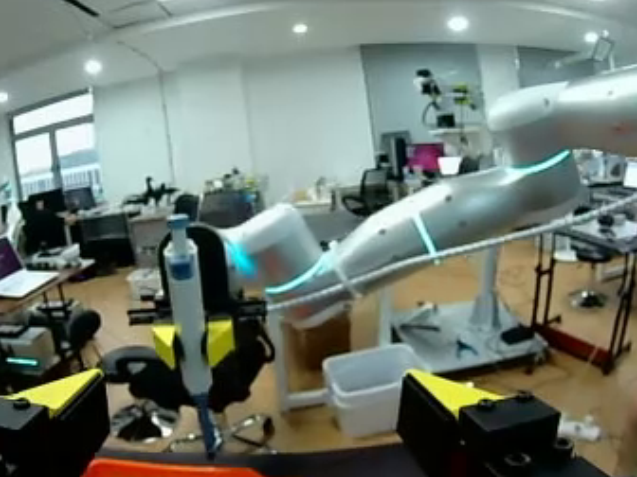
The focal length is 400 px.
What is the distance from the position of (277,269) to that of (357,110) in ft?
15.946

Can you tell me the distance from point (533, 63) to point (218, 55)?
4.582 m

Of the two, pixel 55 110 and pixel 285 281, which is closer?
pixel 285 281

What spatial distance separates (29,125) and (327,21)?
14.580 feet

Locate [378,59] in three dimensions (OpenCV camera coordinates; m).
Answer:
(0.858, -2.346, 4.941)

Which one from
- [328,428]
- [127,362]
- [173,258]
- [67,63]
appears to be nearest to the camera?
[173,258]

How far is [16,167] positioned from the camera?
4.758 m

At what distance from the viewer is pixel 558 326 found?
234.4cm

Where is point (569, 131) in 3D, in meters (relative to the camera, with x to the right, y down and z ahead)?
(0.305, -0.121, 0.401)

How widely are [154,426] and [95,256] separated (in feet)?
11.876

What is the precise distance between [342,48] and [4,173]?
5.319 m

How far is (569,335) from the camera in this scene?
1.991 metres

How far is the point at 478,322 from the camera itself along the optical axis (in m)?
2.263

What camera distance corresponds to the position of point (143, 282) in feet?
11.224

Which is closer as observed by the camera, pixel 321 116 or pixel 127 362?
pixel 127 362

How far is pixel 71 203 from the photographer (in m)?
4.729

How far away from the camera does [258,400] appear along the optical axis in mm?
1983

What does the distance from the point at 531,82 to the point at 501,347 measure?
478.3cm

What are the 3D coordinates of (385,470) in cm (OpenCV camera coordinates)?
(11.1, 33.7, 51.6)

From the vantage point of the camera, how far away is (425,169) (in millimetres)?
4954

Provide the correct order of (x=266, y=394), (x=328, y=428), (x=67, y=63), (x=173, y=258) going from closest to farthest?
1. (x=173, y=258)
2. (x=328, y=428)
3. (x=266, y=394)
4. (x=67, y=63)

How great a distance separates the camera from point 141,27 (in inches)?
120.70

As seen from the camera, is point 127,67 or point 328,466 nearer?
point 328,466
